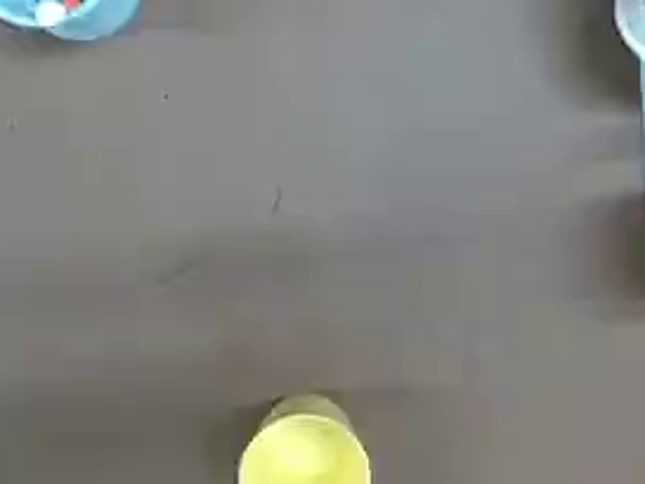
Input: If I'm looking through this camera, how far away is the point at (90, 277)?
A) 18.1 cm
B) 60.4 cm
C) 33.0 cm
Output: B
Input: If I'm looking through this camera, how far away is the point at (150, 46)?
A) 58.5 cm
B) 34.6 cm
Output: A
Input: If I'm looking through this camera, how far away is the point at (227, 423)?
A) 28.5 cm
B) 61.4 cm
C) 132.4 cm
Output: B
